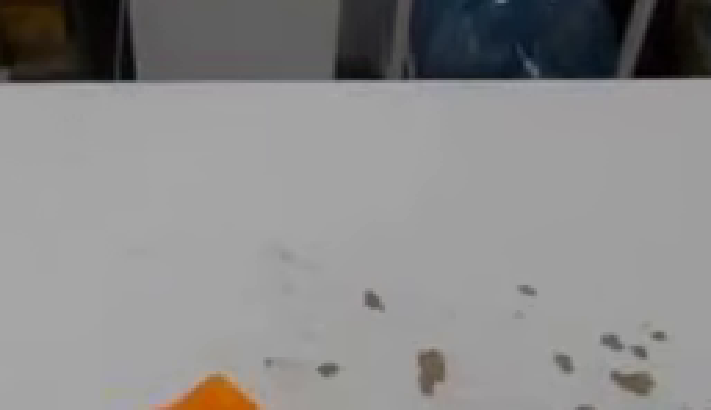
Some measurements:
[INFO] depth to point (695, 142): 0.36 m
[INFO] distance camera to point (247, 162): 0.33 m
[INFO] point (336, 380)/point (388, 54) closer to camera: point (336, 380)
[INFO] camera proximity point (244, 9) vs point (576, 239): point (576, 239)
